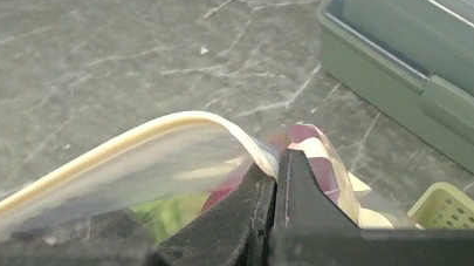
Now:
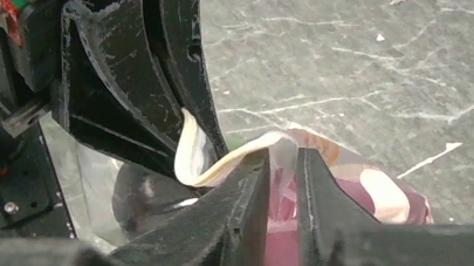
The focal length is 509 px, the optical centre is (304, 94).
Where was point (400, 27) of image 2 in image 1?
[220, 35]
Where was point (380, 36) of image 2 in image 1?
[204, 49]
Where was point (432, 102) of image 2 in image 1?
[267, 94]
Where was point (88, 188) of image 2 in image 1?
out of view
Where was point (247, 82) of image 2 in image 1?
[85, 130]
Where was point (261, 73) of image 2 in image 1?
[97, 117]
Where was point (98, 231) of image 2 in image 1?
out of view
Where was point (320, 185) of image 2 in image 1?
on the gripper
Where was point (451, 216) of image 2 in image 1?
hidden
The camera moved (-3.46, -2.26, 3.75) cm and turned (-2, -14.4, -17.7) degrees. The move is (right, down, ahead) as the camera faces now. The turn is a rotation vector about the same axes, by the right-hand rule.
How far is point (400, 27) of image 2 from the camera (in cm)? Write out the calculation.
In image 1: (220, 35)
Lens distortion: small
Without the rotation = (220, 35) rotated by (2, 14.4, 17.7) degrees = (371, 14)
Parallax in x = 371 - 400 = -29 px
Pixels from centre = 371 - 304 = 67 px
Depth = (focal length * move right - pixels from centre * move ahead) / parallax = (509 * (-3.46) - 67 * 3.75) / (-29) = (-1761.14 - 251.25) / (-29) = -2012.39 / (-29) = 69.4 cm
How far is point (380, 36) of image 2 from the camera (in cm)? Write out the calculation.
In image 1: (204, 49)
Lens distortion: small
Without the rotation = (204, 49) rotated by (2, 14.4, 17.7) degrees = (352, 23)
Parallax in x = 352 - 380 = -28 px
Pixels from centre = 352 - 304 = 48 px
Depth = (focal length * move right - pixels from centre * move ahead) / parallax = (509 * (-3.46) - 48 * 3.75) / (-28) = (-1761.14 - 180) / (-28) = -1941.14 / (-28) = 69.3 cm
